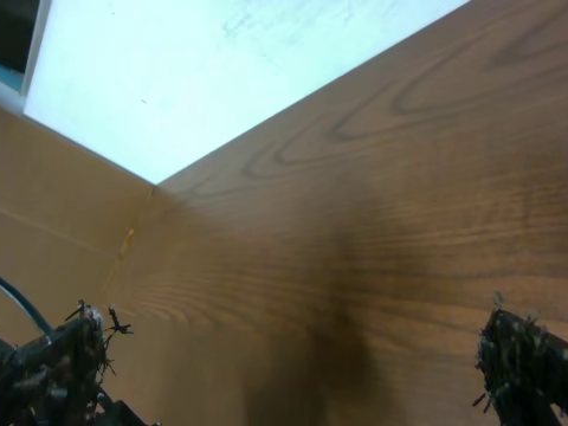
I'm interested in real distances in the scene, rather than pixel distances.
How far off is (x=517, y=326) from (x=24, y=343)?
0.999 metres

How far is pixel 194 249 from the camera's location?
63.3 cm

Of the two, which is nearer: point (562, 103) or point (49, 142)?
point (562, 103)

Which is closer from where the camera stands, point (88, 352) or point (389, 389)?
point (88, 352)

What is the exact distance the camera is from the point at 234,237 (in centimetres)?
53.8

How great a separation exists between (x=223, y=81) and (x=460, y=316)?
496 millimetres

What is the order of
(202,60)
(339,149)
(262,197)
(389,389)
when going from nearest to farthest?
(389,389), (339,149), (262,197), (202,60)

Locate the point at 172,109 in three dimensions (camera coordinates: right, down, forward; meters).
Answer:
(-0.209, -0.194, 0.714)

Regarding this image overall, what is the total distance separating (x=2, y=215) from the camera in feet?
2.745

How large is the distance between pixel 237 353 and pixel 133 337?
330mm

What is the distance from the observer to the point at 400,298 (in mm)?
286

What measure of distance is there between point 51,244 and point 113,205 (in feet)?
0.554

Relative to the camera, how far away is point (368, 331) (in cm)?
29.4

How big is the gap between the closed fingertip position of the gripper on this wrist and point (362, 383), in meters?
0.210

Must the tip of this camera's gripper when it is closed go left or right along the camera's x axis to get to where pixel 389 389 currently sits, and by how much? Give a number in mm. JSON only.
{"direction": "right", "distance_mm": 72}

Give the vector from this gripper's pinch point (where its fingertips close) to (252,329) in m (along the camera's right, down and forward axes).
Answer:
(-0.032, 0.089, 0.312)

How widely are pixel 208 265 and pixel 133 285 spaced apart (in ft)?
1.029

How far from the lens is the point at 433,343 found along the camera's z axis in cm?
25.1

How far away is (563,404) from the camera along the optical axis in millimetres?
66

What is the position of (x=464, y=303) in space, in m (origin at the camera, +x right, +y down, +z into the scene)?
(0.117, 0.058, 0.248)

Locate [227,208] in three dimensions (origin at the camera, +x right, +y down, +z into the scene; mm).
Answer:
(-88, -7, 603)

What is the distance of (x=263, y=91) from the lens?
598 mm

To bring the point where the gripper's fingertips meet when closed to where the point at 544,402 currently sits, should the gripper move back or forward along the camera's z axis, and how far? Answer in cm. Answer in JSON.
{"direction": "back", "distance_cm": 2.5}

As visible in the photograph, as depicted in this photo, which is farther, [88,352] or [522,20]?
[522,20]

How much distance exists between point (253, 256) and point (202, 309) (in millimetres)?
110

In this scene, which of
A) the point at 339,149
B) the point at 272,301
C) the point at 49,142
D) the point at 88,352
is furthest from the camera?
the point at 49,142

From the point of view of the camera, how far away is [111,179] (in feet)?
3.249
